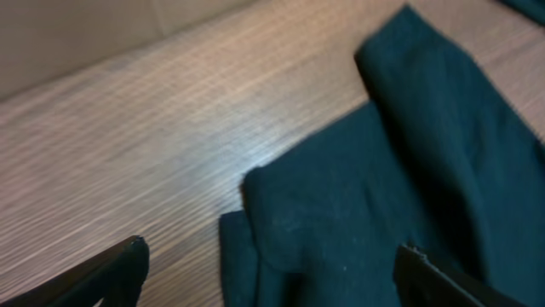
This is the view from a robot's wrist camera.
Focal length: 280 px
### L/R offset to the cloth seen at x=419, y=174 from the tips?
12.5 cm right

### Would the gripper still be short of the cloth seen at x=419, y=174 after advancing 31 cm in the direction it points?
no

